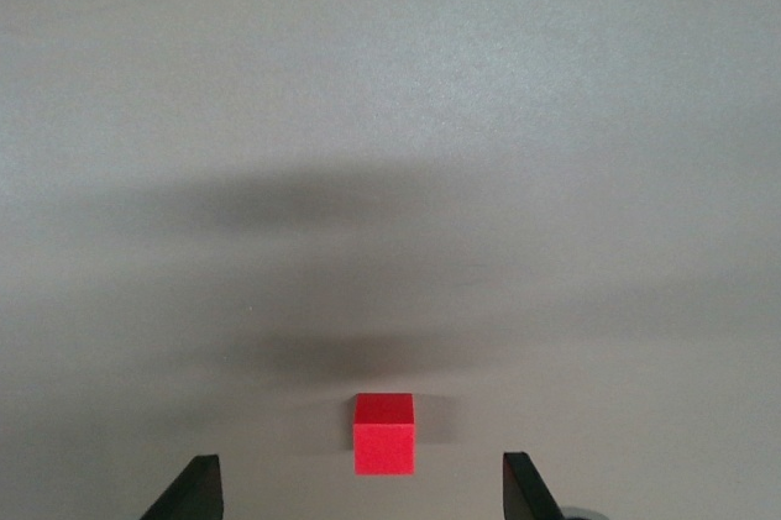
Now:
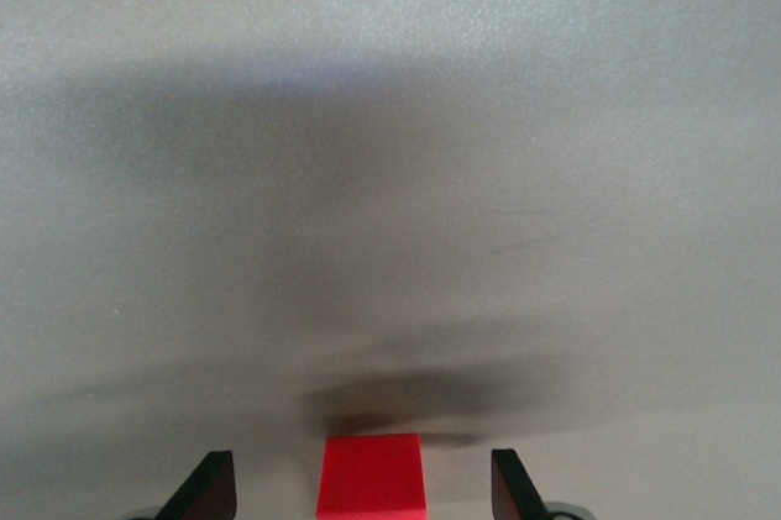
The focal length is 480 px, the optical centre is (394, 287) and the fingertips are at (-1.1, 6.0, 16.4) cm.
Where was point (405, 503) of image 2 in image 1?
[402, 421]
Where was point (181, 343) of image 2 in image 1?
[262, 327]
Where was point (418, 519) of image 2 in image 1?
[408, 430]
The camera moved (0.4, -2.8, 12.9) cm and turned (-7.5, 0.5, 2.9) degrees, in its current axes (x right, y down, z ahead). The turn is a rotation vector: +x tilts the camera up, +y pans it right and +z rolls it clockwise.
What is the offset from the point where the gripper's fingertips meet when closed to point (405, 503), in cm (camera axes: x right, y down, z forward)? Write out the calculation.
Same point in image 1: (402, 421)
Lens distortion: small
Corrected for the turn = (402, 421) rotated by (7.5, -0.5, -2.9) degrees = (403, 355)
Disparity in y = 355 − 503 = -148 px
Pixels from centre = 355 − 287 = 68 px
Depth = (focal length × move down − pixels from centre × move ahead) ÷ disparity = (480 × (-2.8) − 68 × 12.9) ÷ (-148) = (-1344 − 877.2) ÷ (-148) = -2221.2 ÷ (-148) = 15.0 cm
Right of the camera = (x − centre x) × depth ÷ focal length = (405 − 394) × 15.0 ÷ 480 = 0.3 cm
Down from the camera = (y − centre y) × depth ÷ focal length = (503 − 287) × 15.0 ÷ 480 = 6.8 cm
From the fingertips = (right, down, depth) − fingertips = (0.3, 6.8, 15.0) − (-1.1, 6.0, 16.4) = (1.4, 0.8, -1.4) cm
Between the fingers? yes
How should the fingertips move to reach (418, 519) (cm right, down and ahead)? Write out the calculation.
Same point in image 1: (408, 430)
Lens distortion: small
Corrected for the turn = (408, 430) rotated by (7.5, -0.5, -2.9) degrees = (409, 363)
Disparity in y = 363 − 519 = -156 px
Pixels from centre = 363 − 287 = 76 px
Depth = (focal length × move down − pixels from centre × move ahead) ÷ disparity = (480 × (-2.8) − 76 × 12.9) ÷ (-156) = (-1344 − 980.4) ÷ (-156) = -2324.4 ÷ (-156) = 14.9 cm
Right of the camera = (x − centre x) × depth ÷ focal length = (418 − 394) × 14.9 ÷ 480 = 0.7 cm
Down from the camera = (y − centre y) × depth ÷ focal length = (519 − 287) × 14.9 ÷ 480 = 7.2 cm
From the fingertips = (right, down, depth) − fingertips = (0.7, 7.2, 14.9) − (-1.1, 6.0, 16.4) = (1.8, 1.2, -1.5) cm
Between the fingers? maybe
